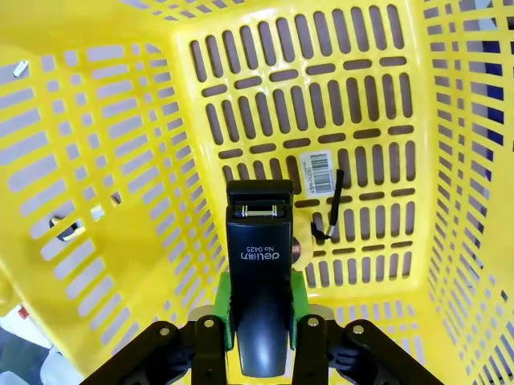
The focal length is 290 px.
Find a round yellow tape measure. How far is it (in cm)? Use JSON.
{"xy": [303, 250], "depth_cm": 27.3}
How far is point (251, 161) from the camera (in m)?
0.26
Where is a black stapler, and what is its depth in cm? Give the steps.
Position in the image: (259, 273)
Edges: (230, 279), (291, 278)
Size in pixels = sqrt((291 - 230)^2 + (279 - 278)^2) = 61 px
True size ≈ 2.6 cm
Depth = focal length * true size / size in pixels = 290 * 2.6 / 61 = 12.4 cm
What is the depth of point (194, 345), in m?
0.09
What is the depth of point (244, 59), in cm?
21.3
